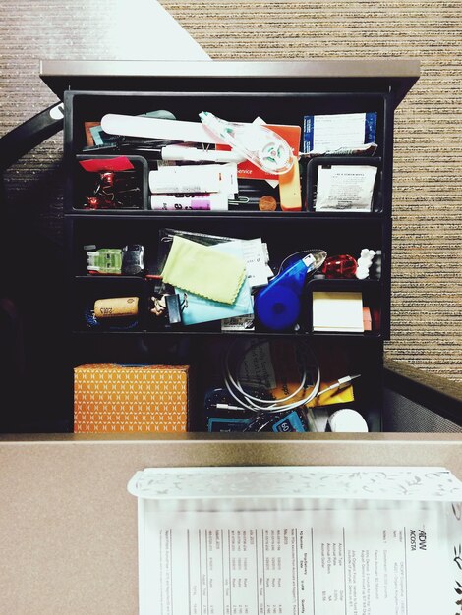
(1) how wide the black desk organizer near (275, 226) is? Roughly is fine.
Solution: 13 in
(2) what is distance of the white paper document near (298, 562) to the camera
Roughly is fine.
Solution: 19 in
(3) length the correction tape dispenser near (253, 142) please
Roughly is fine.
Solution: 4 in
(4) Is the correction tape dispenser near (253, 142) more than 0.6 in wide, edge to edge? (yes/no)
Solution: yes
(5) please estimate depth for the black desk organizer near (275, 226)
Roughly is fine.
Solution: 25 in
